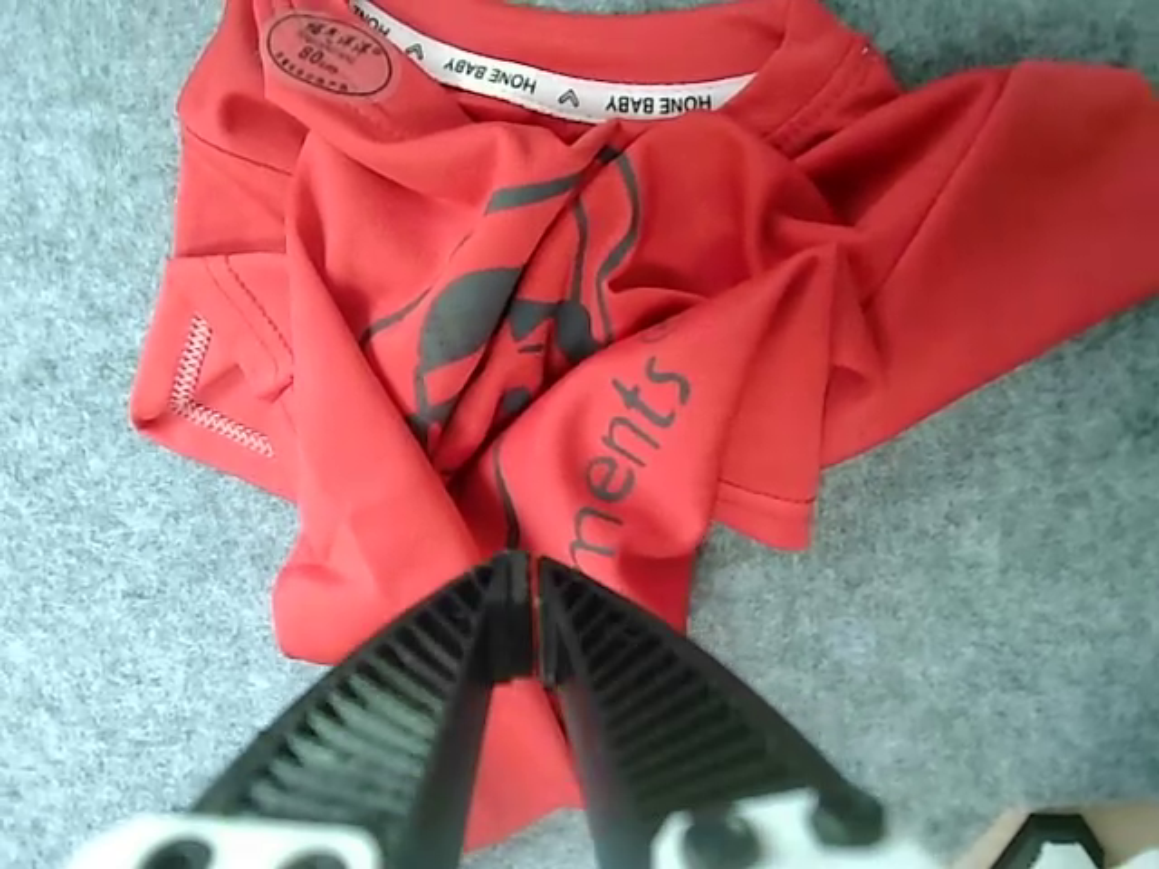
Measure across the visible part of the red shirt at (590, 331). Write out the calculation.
Actual size ≈ 24.3 cm
Endpoints: (151, 331), (1080, 331)
Size in the image = 1080 − 151 = 929 px
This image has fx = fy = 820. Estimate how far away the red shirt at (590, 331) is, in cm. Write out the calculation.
Depth = focal length × actual size / size in the image = 820 × 24.3 / 929 = 21.4 cm
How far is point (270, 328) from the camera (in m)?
0.23
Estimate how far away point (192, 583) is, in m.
0.27
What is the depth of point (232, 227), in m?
0.23
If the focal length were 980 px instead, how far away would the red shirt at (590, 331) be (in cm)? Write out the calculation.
Depth = focal length × actual size / size in the image = 980 × 24.3 / 929 = 25.6 cm
